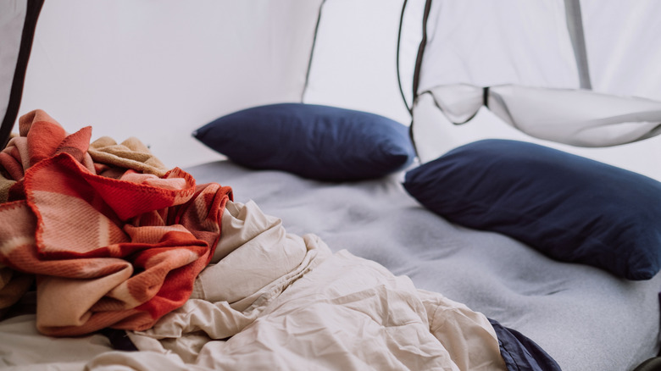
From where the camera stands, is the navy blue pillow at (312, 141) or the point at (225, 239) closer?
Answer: the point at (225, 239)
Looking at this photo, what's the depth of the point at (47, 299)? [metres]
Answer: approx. 0.812 m
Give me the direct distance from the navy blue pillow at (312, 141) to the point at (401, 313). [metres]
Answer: approx. 0.790 m
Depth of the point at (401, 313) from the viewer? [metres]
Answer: approx. 0.904 m
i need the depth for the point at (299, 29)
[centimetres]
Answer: approx. 195.3 cm
